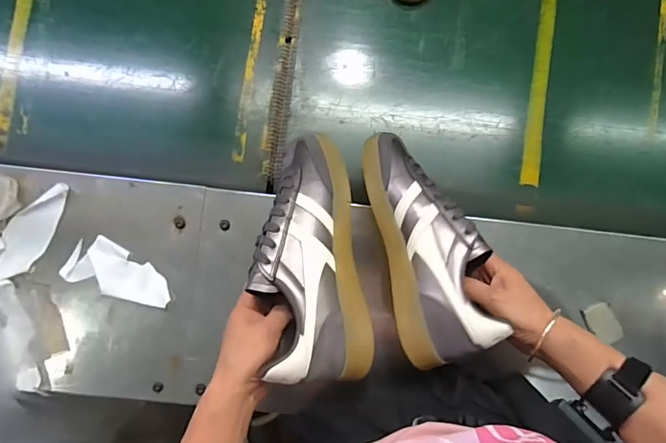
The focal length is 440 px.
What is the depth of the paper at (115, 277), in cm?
54.0
